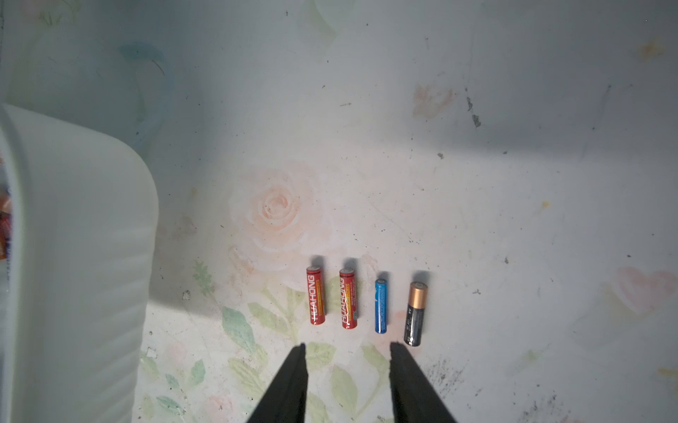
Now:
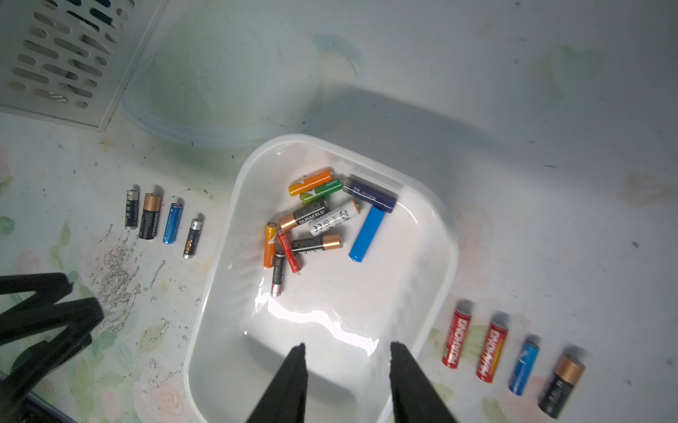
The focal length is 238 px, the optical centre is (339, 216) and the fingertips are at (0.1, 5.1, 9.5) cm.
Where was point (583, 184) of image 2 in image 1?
[379, 113]
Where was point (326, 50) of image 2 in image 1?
[132, 59]
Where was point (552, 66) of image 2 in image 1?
[321, 10]
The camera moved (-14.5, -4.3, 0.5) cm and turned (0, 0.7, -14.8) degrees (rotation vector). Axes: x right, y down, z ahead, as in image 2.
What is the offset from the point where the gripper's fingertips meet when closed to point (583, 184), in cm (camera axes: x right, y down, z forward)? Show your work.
In image 1: (379, 113)
Lens distortion: small
Corrected for the turn = (379, 113) rotated by (0, -0.7, 14.8) degrees = (401, 126)
Shift in x = 401 - 583 = -182 px
Pixels from centre = 401 - 339 = 62 px
Depth = (focal length * move right - pixels from centre * move ahead) / shift = (238 * (-14.5) - 62 * 0.5) / (-182) = (-3451 - 31) / (-182) = -3482 / (-182) = 19.1 cm
Right of the camera ~ 19.7 cm
Down from the camera ~ -2.4 cm
From the fingertips = (right, down, depth) - fingertips = (19.7, -2.4, 19.1) - (0.1, 5.1, 9.5) = (19.6, -7.5, 9.6) cm
Between the fingers? no
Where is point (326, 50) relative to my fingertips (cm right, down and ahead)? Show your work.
In image 1: (132, 59)
Lens distortion: small
Corrected for the turn = (132, 59) rotated by (0, -0.7, 14.8) degrees = (175, 9)
Shift in x = 175 - 326 = -151 px
Pixels from centre = 175 - 339 = -164 px
Depth = (focal length * move right - pixels from centre * move ahead) / shift = (238 * (-14.5) - (-164) * 0.5) / (-151) = (-3451 - (-82)) / (-151) = -3369 / (-151) = 22.3 cm
Right of the camera ~ -1.2 cm
Down from the camera ~ -14.5 cm
From the fingertips = (right, down, depth) - fingertips = (-1.2, -14.5, 22.3) - (0.1, 5.1, 9.5) = (-1.3, -19.6, 12.8) cm
Between the fingers? no
